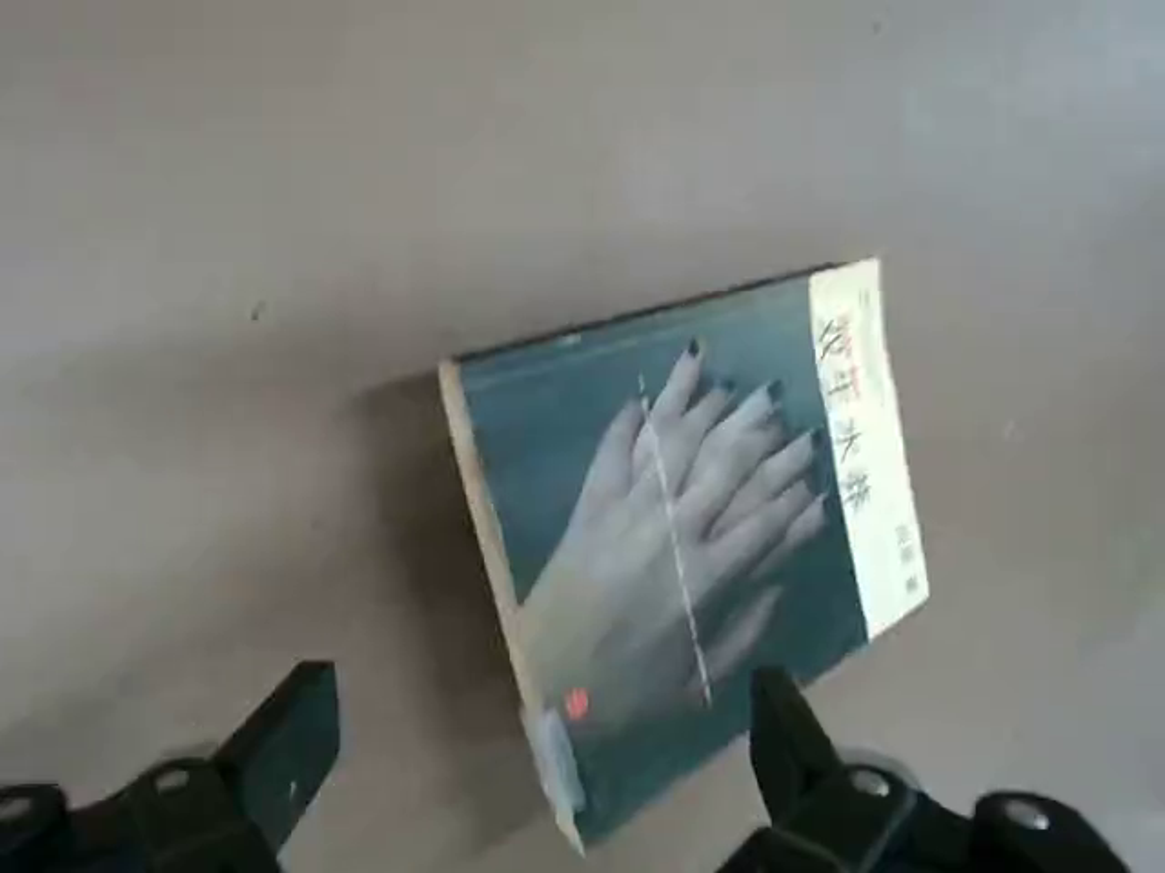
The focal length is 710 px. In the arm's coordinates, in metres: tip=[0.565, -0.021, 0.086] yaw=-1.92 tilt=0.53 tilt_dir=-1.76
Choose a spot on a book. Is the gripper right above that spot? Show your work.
Book: at (683, 537)
Spot straight below the gripper: (428, 588)
Error right in the picture ≈ 0.085 m
Error up in the picture ≈ 0.014 m
Picture right, in the arm's axes = (cos(yaw), sin(yaw)) = (cos(-1.92), sin(-1.92)) = (-0.342, -0.940)
Picture up, in the arm's axes = (-sin(yaw), cos(yaw)) = (0.940, -0.342)
Move = error right × picture right + error up × picture up = 0.085 × (-0.342, -0.940) + 0.014 × (0.940, -0.342) = (-0.016, -0.085) m
Goal = tip + move = (0.565, -0.021) + (-0.016, -0.085) = (0.549, -0.106) m
Distance to move = √((-0.016)² + (-0.085)²) = 0.086 m
Lined up (within 0.02 m)? 0.086 ≥ 0.02, so no
